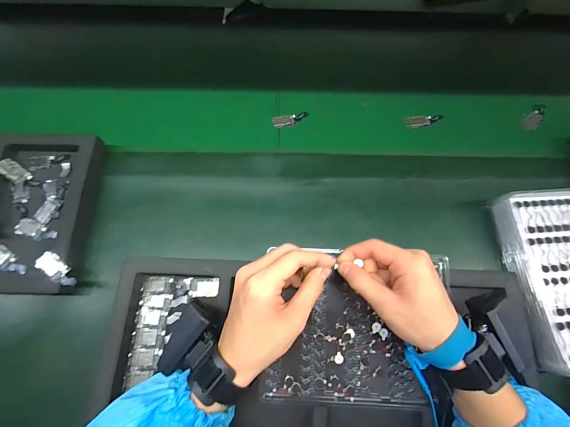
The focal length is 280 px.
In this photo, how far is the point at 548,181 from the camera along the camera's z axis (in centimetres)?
42.3

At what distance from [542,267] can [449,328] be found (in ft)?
0.66

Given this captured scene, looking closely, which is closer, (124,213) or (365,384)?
(365,384)

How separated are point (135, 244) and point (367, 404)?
369mm

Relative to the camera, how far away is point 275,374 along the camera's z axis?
0.31m

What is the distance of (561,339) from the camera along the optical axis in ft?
1.06

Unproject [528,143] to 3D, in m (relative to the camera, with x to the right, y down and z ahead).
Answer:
(0.385, -0.111, 0.441)

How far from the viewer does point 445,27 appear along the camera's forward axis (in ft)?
1.80

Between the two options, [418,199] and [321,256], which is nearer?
[321,256]

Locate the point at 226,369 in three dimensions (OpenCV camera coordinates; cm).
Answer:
(-5.1, 13.6, 24.4)

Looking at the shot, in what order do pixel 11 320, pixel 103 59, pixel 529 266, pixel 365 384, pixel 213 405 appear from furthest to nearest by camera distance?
pixel 103 59 → pixel 11 320 → pixel 529 266 → pixel 365 384 → pixel 213 405

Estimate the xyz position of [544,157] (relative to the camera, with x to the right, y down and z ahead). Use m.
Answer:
(0.401, -0.086, 0.430)

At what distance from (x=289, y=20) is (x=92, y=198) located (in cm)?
48.5

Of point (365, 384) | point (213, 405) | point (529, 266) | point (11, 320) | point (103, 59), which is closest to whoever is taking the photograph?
point (213, 405)

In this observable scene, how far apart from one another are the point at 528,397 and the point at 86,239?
1.733 feet

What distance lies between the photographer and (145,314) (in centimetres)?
34.6

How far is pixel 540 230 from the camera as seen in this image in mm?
358

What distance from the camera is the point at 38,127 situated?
57.0 cm

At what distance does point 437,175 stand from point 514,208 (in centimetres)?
10.4

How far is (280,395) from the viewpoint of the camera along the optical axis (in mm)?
304

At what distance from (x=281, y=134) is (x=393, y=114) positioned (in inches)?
7.72

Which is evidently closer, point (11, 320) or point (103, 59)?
point (11, 320)

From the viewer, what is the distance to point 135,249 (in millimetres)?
414
